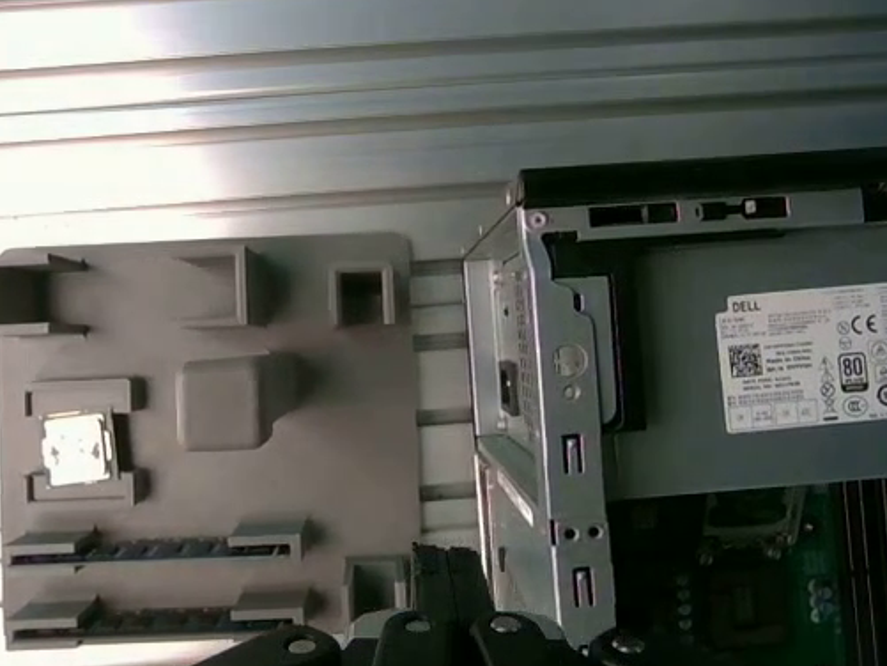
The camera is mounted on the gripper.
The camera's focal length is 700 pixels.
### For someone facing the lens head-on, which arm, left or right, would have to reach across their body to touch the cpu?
left

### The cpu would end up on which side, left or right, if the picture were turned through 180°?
right

